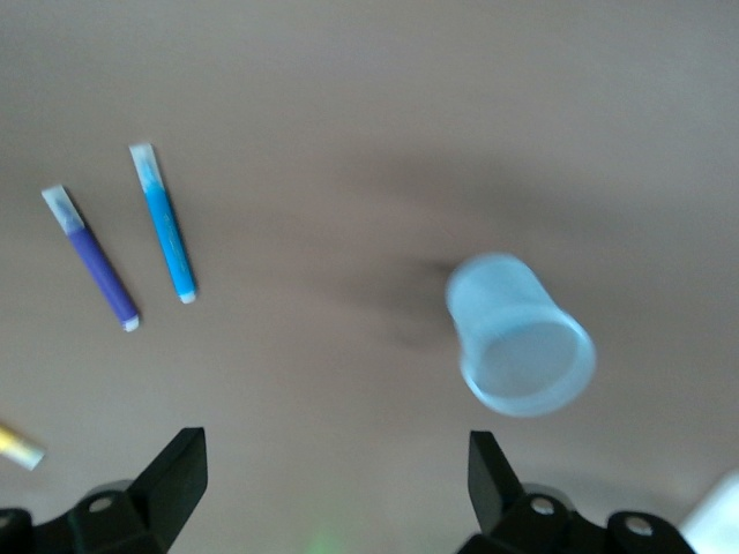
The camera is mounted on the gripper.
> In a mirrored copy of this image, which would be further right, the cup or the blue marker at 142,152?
the blue marker
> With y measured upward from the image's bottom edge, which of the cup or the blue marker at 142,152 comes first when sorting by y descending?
the blue marker
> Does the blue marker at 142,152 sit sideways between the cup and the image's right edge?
no
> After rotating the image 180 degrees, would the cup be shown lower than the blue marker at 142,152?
no
